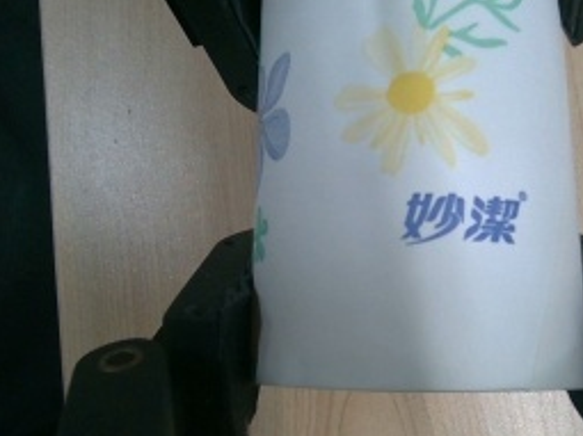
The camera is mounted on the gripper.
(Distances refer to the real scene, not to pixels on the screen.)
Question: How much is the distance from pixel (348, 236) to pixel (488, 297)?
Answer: Around 0.7 inches

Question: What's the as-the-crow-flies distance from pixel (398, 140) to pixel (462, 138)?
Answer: Around 0.3 inches

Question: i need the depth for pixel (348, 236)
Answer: Around 2.5 inches

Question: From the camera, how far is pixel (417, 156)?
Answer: Around 2.4 inches

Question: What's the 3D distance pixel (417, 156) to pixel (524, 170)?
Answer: Around 0.6 inches

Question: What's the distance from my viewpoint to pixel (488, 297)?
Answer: Around 2.3 inches

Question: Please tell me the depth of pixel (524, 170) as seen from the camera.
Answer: Around 2.4 inches

